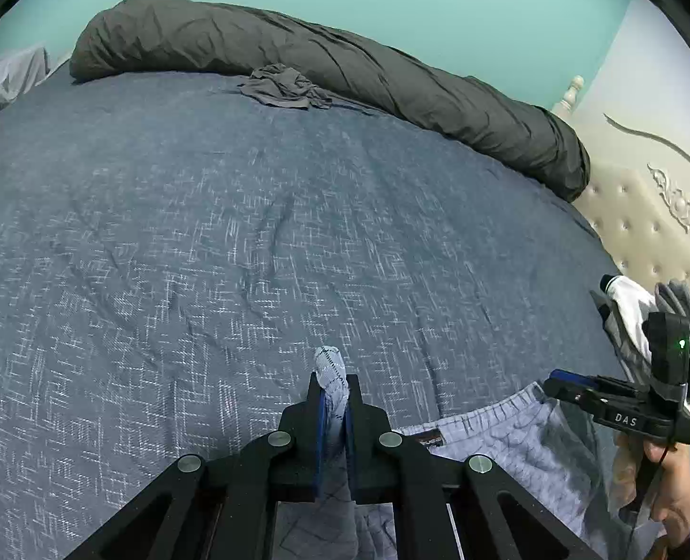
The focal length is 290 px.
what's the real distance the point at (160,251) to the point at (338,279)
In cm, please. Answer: roughly 15 cm
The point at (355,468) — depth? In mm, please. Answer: About 69 mm from the camera.
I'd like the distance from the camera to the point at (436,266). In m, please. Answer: Close to 0.32 m.
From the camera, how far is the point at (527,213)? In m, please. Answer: That's 0.62 m.
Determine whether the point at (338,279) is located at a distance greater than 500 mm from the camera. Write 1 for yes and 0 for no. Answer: 0
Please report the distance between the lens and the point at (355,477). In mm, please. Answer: About 67 mm.
